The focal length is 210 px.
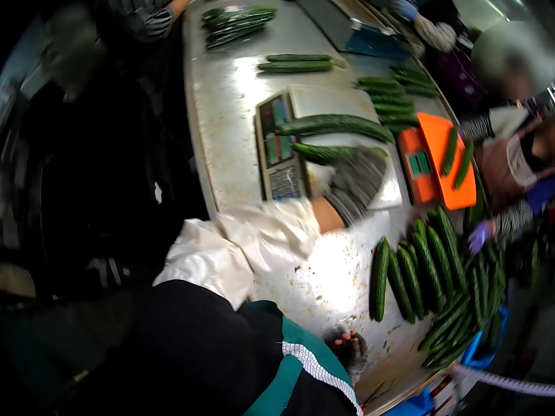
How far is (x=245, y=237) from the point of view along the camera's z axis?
0.26m

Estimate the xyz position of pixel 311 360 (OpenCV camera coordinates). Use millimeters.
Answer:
(40, 198, 222)

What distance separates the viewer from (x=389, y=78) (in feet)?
2.08

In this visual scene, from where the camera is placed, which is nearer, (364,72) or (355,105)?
(355,105)

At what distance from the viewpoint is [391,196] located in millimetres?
438

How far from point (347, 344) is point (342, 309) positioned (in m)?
0.09

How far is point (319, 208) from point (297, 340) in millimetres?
185

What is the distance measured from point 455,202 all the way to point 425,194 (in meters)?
0.10

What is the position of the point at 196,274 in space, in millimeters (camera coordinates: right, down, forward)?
(-91, 74, 217)

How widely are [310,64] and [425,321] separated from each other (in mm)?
922

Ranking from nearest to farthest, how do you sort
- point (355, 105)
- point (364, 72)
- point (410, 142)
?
point (355, 105) → point (410, 142) → point (364, 72)

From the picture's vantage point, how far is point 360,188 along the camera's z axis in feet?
0.89

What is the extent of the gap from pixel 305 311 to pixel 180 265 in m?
0.34

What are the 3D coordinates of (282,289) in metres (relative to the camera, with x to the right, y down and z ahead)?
(0.008, 0.188, 0.466)

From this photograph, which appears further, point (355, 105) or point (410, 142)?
point (410, 142)

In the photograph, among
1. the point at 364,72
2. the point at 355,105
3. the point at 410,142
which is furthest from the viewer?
the point at 364,72

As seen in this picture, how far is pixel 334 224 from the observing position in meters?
0.28

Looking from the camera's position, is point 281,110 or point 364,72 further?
point 364,72

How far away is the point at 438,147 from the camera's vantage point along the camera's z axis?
47.2cm

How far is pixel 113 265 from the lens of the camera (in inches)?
46.39

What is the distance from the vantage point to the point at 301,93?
446 mm

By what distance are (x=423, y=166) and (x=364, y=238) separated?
0.956ft

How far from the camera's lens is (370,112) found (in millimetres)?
464
